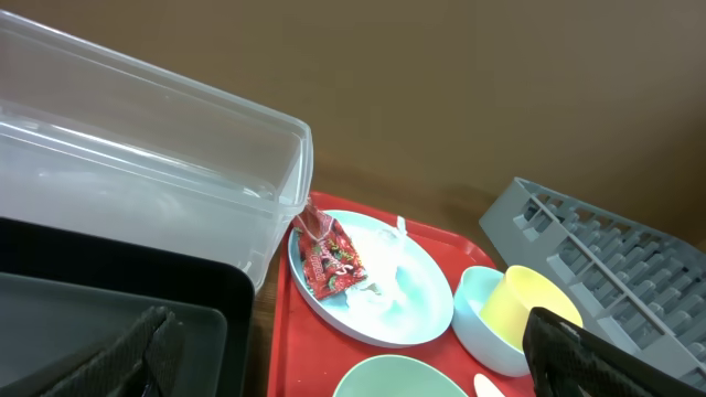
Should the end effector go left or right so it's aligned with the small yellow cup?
right
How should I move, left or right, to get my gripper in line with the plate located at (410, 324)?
right
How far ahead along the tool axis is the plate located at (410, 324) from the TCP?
approximately 7.4 in
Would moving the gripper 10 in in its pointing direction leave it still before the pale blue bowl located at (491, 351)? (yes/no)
no
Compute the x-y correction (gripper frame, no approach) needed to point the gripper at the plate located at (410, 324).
right by 2.2 in / down by 7.5 in
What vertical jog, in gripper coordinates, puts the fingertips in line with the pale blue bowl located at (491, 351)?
down by 7.9 in
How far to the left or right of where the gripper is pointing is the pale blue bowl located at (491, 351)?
right by 5.0 in
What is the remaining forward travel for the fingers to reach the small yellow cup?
approximately 7.8 in
